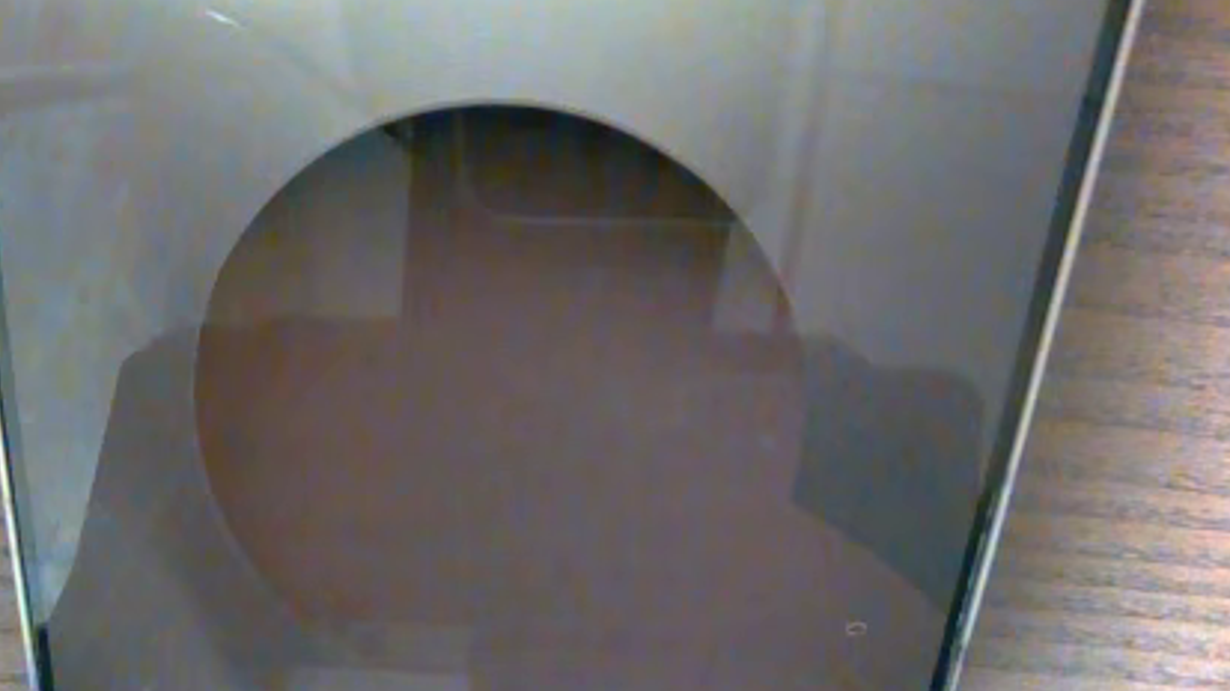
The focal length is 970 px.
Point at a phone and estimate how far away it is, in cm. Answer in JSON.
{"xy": [522, 233], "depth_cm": 7.1}
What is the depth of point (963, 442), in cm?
7.8
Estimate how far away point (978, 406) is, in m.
0.08
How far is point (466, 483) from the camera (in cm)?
7.8
